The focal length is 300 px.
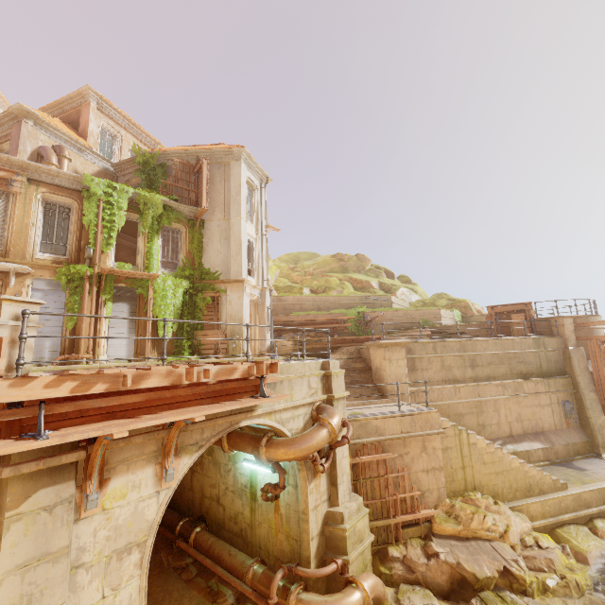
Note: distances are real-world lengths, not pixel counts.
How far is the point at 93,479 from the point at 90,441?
0.52 metres

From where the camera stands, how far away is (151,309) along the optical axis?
15.9 metres

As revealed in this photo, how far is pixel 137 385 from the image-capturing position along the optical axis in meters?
4.39

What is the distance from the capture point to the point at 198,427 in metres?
5.68

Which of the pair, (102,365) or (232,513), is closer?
(232,513)

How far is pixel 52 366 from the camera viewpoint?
11922mm

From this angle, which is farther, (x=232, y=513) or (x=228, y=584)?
(x=232, y=513)

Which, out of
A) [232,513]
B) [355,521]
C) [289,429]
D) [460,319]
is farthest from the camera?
[460,319]

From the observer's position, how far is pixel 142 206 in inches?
642

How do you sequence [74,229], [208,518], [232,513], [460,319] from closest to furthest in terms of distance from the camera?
1. [232,513]
2. [208,518]
3. [74,229]
4. [460,319]

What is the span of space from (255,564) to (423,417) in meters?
6.69

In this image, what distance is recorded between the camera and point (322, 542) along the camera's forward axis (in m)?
7.96

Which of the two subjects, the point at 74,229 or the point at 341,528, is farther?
the point at 74,229

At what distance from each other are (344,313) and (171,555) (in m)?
16.0

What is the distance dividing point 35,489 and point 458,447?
37.9ft

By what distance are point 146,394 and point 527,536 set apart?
515 inches

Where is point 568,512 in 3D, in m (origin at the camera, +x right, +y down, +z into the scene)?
(9.78, 7.73, 11.12)

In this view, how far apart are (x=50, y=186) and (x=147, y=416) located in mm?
15208

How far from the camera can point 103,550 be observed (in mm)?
4430

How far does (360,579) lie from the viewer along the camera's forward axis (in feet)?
24.0

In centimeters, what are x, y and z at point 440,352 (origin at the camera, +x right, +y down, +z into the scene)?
(661, 237, 1445)

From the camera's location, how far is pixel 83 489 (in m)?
4.32

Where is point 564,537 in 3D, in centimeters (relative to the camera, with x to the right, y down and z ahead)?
(904, 809, 1042)
